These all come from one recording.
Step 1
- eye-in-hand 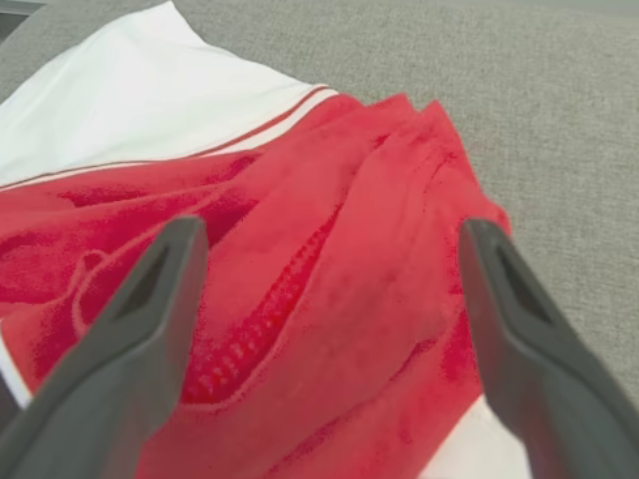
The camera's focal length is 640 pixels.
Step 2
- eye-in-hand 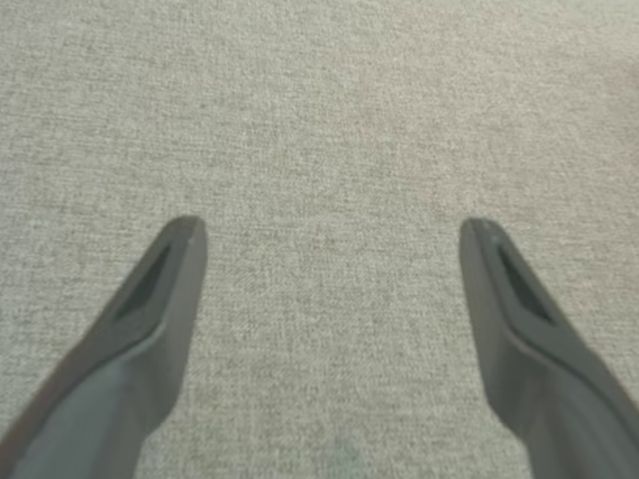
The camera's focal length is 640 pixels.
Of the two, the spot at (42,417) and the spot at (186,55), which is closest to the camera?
the spot at (42,417)

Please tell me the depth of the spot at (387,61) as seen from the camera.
9.1 inches

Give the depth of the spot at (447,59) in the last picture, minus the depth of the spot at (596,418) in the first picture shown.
6.7 inches

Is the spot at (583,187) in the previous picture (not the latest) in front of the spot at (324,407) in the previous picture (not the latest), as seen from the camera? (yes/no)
no

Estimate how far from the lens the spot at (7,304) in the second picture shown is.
5.6 inches

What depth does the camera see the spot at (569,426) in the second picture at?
3.0 inches

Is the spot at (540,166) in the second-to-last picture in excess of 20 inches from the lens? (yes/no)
no

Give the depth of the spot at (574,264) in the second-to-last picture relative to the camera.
8.1 inches

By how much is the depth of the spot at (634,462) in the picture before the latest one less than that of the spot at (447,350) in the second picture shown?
3.7 inches

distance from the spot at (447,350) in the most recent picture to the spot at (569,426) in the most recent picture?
3.4 inches

